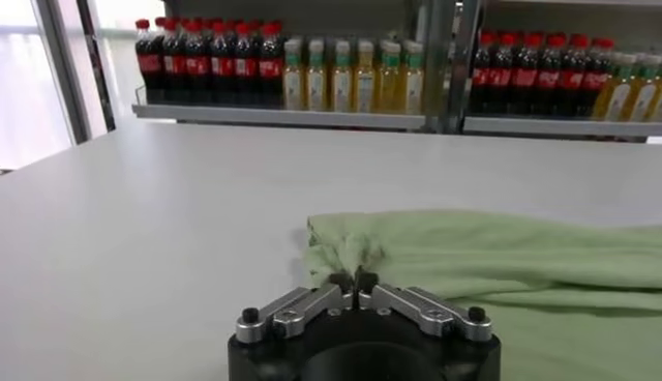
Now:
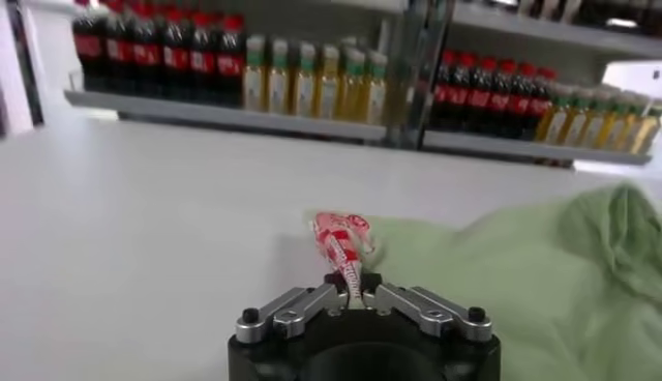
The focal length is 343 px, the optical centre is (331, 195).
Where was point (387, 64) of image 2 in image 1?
[423, 52]
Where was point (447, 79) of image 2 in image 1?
[487, 60]
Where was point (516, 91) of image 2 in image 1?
[567, 66]
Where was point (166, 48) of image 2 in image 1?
[213, 58]
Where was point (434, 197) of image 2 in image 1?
[459, 175]
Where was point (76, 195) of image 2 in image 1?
[137, 185]
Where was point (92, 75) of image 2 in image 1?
[153, 88]
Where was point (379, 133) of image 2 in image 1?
[418, 121]
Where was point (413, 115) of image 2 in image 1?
[451, 101]
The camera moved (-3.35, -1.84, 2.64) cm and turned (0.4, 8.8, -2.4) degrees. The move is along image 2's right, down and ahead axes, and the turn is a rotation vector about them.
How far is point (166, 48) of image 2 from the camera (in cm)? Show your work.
Match in image 1: (213, 58)
Lens distortion: small
With the camera's turn undone = (213, 58) rotated by (-0.4, -8.8, 2.4) degrees = (157, 45)
Parallax in x = 157 - 166 = -9 px, too small to triangulate
Depth by eye: about 90.2 cm
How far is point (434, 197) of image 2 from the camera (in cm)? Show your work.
Match in image 1: (459, 175)
Lens distortion: small
With the camera's turn undone = (459, 175) rotated by (-0.4, -8.8, 2.4) degrees = (402, 182)
Parallax in x = 402 - 434 = -32 px
Pixels from centre = 402 - 331 = 71 px
Depth = (focal length * move right - pixels from centre * move ahead) / parallax = (343 * (-3.35) - 71 * 2.64) / (-32) = (-1149.05 - 187.44) / (-32) = -1336.49 / (-32) = 41.8 cm
